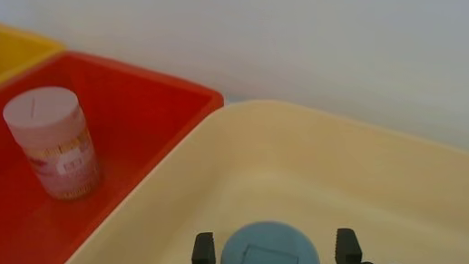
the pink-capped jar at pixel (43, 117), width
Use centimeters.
4.6 cm.
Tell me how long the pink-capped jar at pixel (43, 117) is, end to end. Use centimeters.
9.0 cm.
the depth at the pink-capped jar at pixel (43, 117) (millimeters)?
251 mm.
